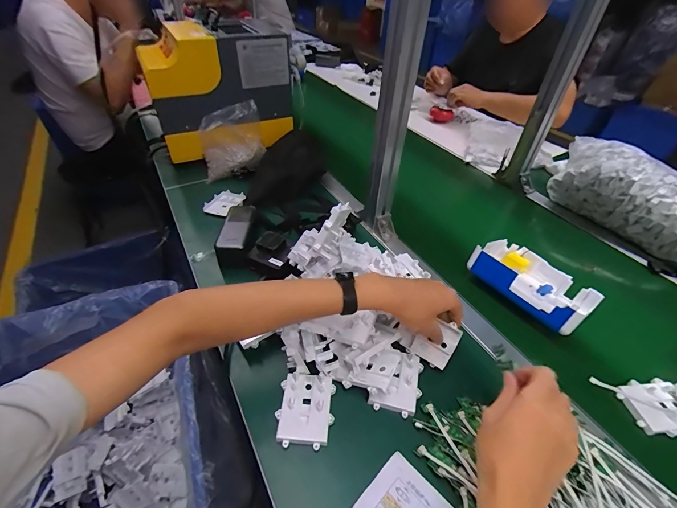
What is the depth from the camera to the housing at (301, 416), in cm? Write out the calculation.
Opposite edges: (315, 375), (316, 451)
True size parallel to the image plane ~ 9.8 cm
Size in pixels = sqrt((316 - 315)**2 + (451 - 375)**2) = 76 px
Focal length ~ 330 px
Depth = focal length * true size / size in pixels = 330 * 9.8 / 76 = 42.6 cm
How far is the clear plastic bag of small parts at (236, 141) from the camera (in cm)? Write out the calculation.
Opposite edges: (225, 107), (239, 173)
True size parallel to the image plane ~ 17.4 cm
Size in pixels = sqrt((239 - 225)**2 + (173 - 107)**2) = 67 px
Depth = focal length * true size / size in pixels = 330 * 17.4 / 67 = 85.7 cm
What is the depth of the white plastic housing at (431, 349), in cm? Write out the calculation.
Opposite edges: (453, 322), (429, 365)
True size parallel to the image plane ~ 6.8 cm
Size in pixels = sqrt((453 - 429)**2 + (365 - 322)**2) = 49 px
Depth = focal length * true size / size in pixels = 330 * 6.8 / 49 = 45.8 cm
